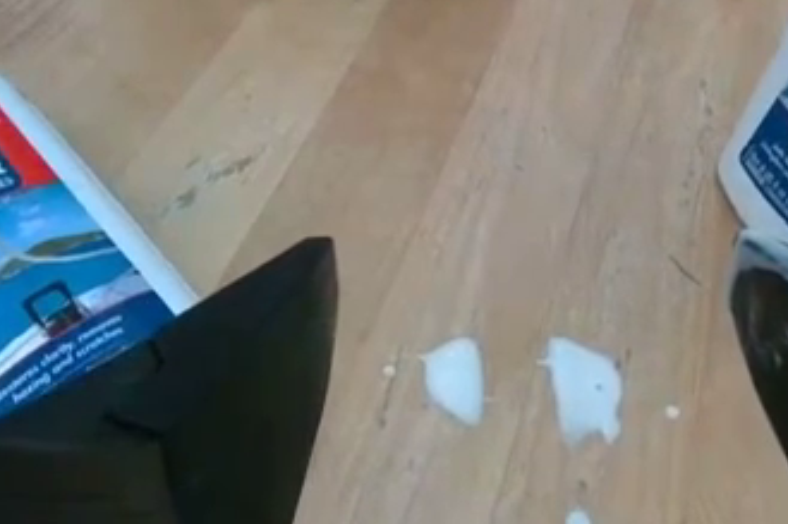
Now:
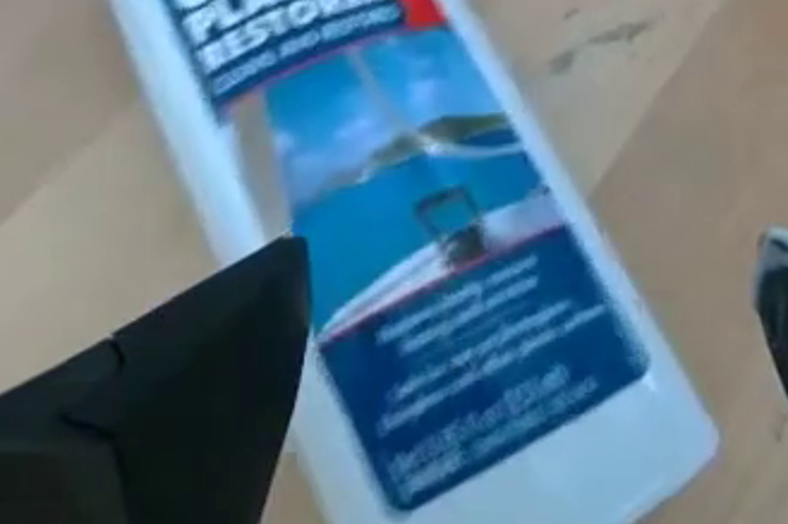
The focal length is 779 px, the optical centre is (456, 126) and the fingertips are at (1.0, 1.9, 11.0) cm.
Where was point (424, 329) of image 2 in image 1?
[30, 382]
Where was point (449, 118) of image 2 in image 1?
[52, 240]
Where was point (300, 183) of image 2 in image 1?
out of view
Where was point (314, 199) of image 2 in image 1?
out of view
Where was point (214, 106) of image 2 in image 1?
out of view
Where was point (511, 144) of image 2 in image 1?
[106, 248]
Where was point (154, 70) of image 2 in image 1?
out of view
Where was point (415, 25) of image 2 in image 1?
[28, 185]
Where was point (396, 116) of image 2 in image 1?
[8, 248]
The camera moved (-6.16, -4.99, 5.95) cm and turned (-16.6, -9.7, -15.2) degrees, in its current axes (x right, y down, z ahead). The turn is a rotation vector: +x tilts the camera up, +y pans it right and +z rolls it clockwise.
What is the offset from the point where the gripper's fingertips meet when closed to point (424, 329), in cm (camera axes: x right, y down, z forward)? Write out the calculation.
Match in image 1: (30, 382)
Lens distortion: small
Without the rotation = (30, 382) rotated by (16.6, 9.7, 15.2) degrees = (180, 50)
Shift in y = 50 − 329 = -279 px
Pixels from centre = 50 − 126 = -76 px
Depth = (focal length × move down − pixels from centre × move ahead) / shift = (779 × (-4.99) − (-76) × 5.95) / (-279) = (-3887.21 − (-452.2)) / (-279) = -3435.01 / (-279) = 12.3 cm
Right of the camera = (x − centre x) × depth / focal length = (424 − 456) × 12.3 / 779 = -0.5 cm
Down from the camera = (y − centre y) × depth / focal length = (329 − 126) × 12.3 / 779 = 3.2 cm
From the fingertips = (right, down, depth) − fingertips = (-0.5, 3.2, 12.3) − (1.0, 1.9, 11.0) = (-1.5, 1.3, 1.3) cm
Would the fingertips close on that exact spot? maybe
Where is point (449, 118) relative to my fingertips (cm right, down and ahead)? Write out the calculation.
Match in image 1: (52, 240)
Lens distortion: small
Without the rotation = (52, 240) rotated by (16.6, 9.7, 15.2) degrees = (216, -73)
Shift in x = 216 − 449 = -233 px
Pixels from centre = 216 − 456 = -240 px
Depth = (focal length × move right − pixels from centre × move ahead) / shift = (779 × (-6.16) − (-240) × 5.95) / (-233) = (-4798.64 − (-1428)) / (-233) = -3370.64 / (-233) = 14.5 cm
Right of the camera = (x − centre x) × depth / focal length = (449 − 456) × 14.5 / 779 = -0.1 cm
Down from the camera = (y − centre y) × depth / focal length = (118 − 126) × 14.5 / 779 = -0.1 cm
From the fingertips = (right, down, depth) − fingertips = (-0.1, -0.1, 14.5) − (1.0, 1.9, 11.0) = (-1.1, -2.0, 3.5) cm
Would the fingertips close on that exact spot? no
